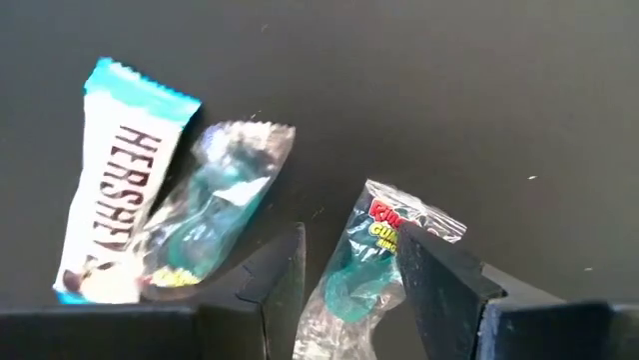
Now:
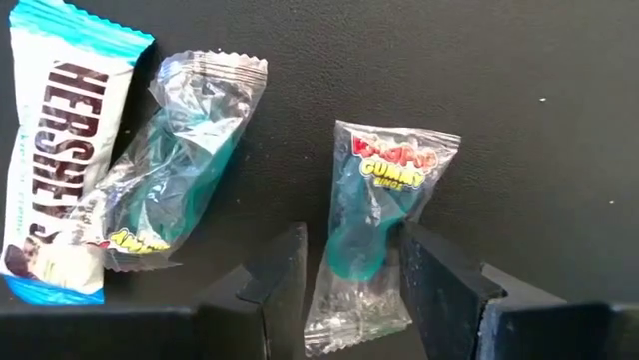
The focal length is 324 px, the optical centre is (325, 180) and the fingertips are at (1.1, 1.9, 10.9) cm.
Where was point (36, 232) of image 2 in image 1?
[90, 262]
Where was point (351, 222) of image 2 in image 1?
[354, 268]
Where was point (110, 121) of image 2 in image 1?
[158, 173]
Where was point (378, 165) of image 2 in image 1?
[385, 230]
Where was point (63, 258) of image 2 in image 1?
[110, 283]
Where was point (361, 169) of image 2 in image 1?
[370, 229]
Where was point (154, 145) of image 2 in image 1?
[193, 196]
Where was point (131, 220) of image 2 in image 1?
[170, 258]
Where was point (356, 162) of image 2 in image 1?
[369, 222]
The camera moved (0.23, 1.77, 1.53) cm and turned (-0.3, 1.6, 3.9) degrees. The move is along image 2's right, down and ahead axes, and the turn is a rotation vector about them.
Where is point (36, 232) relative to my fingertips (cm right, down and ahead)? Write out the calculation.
Same point in image 1: (90, 262)
Lens distortion: small
With the camera's turn undone = (90, 262) rotated by (0.3, -1.6, -3.9) degrees = (83, 278)
Shift in x = 83 - 36 = 47 px
Pixels from centre = 83 - 325 = -242 px
Depth = (focal length * move right - pixels from centre * move ahead) / shift = (324 * 0.23 - (-242) * 1.53) / 47 = (74.52 - (-370.26)) / 47 = 444.78 / 47 = 9.5 cm
Right of the camera ~ -8.6 cm
Down from the camera ~ 1.5 cm
From the fingertips = (right, down, depth) - fingertips = (-8.6, 1.5, 9.5) - (1.1, 1.9, 10.9) = (-9.7, -0.4, -1.4) cm
Between the fingers? no
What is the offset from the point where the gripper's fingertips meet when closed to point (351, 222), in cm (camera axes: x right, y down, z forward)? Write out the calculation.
Same point in image 1: (354, 268)
Lens distortion: small
With the camera's turn undone = (354, 268) rotated by (0.3, -1.6, -3.9) degrees = (351, 264)
Shift in y = 264 - 222 = 42 px
Pixels from centre = 264 - 180 = 84 px
Depth = (focal length * move down - pixels from centre * move ahead) / shift = (324 * 1.77 - 84 * 1.53) / 42 = (573.48 - 128.52) / 42 = 444.96 / 42 = 10.6 cm
Right of the camera = (x - centre x) * depth / focal length = (351 - 325) * 10.6 / 324 = 0.9 cm
Down from the camera = (y - centre y) * depth / focal length = (222 - 180) * 10.6 / 324 = 1.4 cm
From the fingertips = (right, down, depth) - fingertips = (0.9, 1.4, 10.6) - (1.1, 1.9, 10.9) = (-0.2, -0.5, -0.3) cm
Between the fingers? yes
